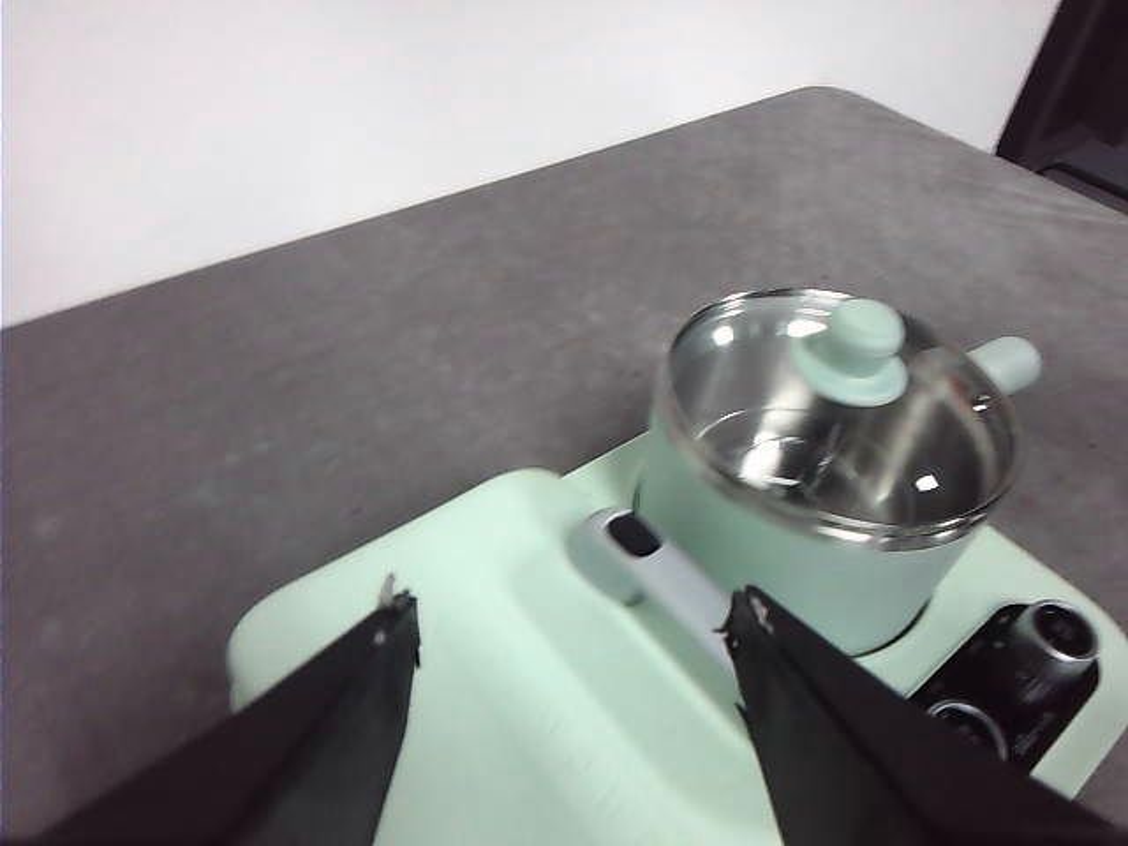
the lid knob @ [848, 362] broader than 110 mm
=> nope
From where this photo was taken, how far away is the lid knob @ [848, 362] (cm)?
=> 33.6
